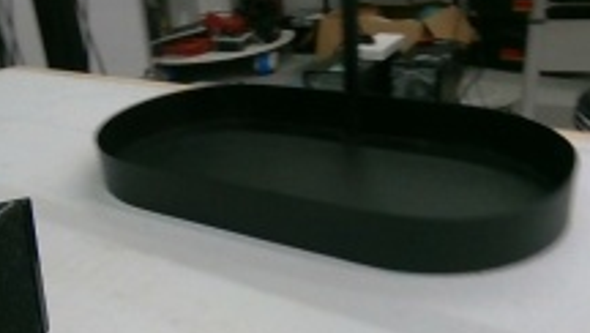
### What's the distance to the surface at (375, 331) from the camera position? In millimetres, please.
239

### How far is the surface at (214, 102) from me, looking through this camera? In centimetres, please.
46.3

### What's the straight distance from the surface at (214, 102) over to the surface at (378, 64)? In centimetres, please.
136.5

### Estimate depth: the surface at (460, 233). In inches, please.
10.3

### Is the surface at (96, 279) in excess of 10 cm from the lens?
yes

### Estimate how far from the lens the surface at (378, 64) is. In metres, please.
1.771

